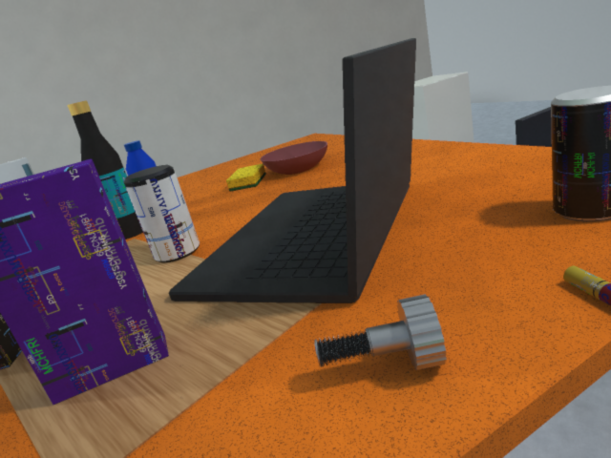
point 5,329–the can located at 162,213 distance ... 211 mm
camera-to-laptop located at 314,220 distance ... 567 mm
the can located at 162,213 depth (from camera) ... 556 mm
viewer distance to the bolt located at 393,337 ... 284 mm
farther target (point 167,453, the box located at 73,282) ... the box located at 73,282
point 288,358 camera depth ... 337 mm
depth order point 416,223 vs point 293,436 - farther ... point 416,223
lens-to-point 512,191 distance ... 546 mm
